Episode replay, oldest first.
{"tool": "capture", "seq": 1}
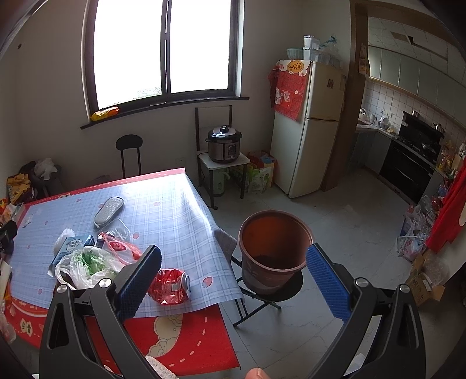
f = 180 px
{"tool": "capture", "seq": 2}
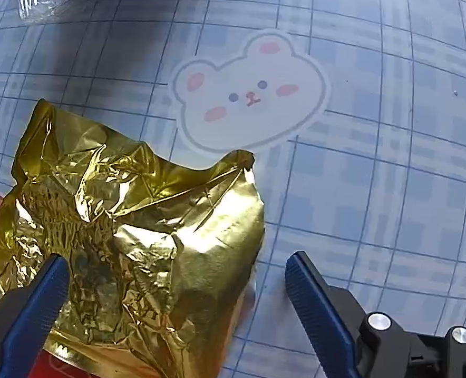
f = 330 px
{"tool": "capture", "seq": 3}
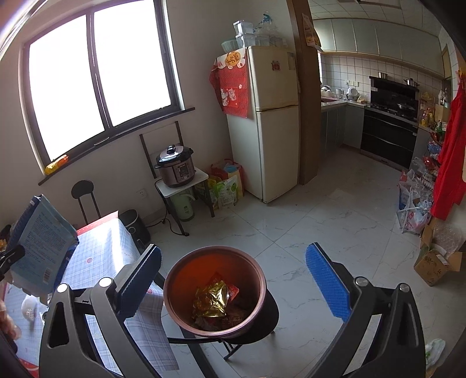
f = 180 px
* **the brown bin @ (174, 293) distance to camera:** 0.4 m
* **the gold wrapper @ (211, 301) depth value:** 0.4 m
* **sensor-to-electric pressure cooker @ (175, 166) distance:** 1.2 m
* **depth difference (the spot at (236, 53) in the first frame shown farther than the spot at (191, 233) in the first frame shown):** 0.9 m
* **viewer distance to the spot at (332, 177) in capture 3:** 1.9 m
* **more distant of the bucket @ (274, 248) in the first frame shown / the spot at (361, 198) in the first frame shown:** The spot at (361, 198) in the first frame shown
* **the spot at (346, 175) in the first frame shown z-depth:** 2.3 m
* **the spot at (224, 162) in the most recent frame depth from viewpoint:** 1.8 m
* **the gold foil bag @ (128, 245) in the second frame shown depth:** 0.1 m
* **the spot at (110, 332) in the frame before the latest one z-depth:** 0.1 m
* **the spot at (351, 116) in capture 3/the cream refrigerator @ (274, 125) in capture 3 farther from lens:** The spot at (351, 116) in capture 3
